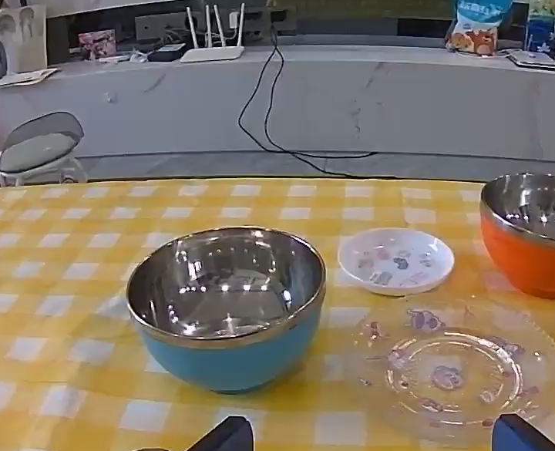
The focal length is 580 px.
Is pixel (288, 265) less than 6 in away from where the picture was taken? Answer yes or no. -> No
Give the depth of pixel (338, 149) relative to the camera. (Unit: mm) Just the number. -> 1800
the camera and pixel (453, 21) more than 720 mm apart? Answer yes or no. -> Yes
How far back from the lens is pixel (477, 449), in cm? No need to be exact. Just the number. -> 30
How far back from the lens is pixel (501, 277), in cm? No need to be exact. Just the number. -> 45
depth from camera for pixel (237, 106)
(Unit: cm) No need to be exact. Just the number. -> 179
